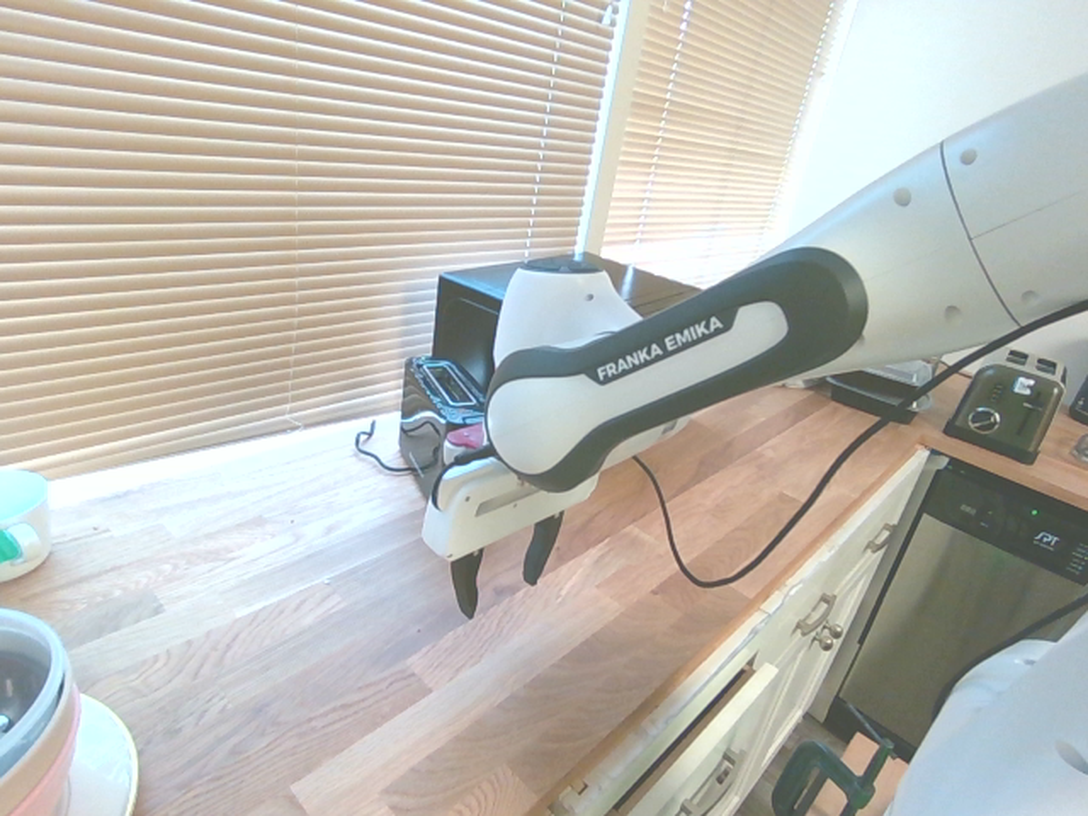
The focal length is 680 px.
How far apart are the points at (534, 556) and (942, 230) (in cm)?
49.4
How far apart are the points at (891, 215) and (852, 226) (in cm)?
1.8
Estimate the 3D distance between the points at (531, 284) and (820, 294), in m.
0.244
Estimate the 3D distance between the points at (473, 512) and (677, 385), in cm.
25.8
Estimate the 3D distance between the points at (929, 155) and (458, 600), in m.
0.530
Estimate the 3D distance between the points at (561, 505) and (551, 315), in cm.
22.3
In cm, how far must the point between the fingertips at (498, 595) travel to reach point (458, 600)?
5.0
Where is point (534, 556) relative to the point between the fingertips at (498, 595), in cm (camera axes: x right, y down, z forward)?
3.6, -3.8, 1.1
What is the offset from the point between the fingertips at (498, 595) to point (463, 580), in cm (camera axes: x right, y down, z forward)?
-3.0, -3.0, -5.7
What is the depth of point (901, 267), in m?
0.338
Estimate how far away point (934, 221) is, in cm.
33.1
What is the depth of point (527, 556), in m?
0.718
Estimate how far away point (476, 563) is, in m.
0.628
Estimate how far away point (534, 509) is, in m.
0.643
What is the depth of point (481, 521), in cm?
59.4
